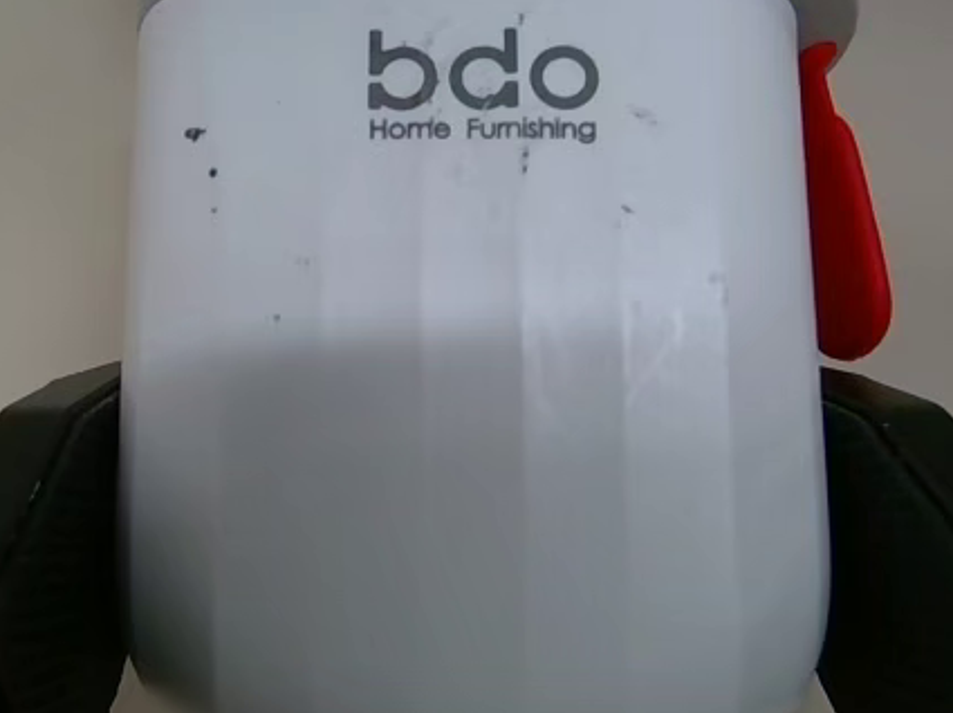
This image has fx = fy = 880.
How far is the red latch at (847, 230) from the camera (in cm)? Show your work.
Physical span ≈ 3.1 cm
Endpoints: (835, 47), (857, 360)
Apparent span = sqrt((857 - 835)^2 + (360 - 47)^2) = 314 px
Depth = focal length * physical span / apparent span = 880 * 3.1 / 314 = 8.7 cm
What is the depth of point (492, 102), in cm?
7.2
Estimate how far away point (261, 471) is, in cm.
6.8
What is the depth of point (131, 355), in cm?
7.6
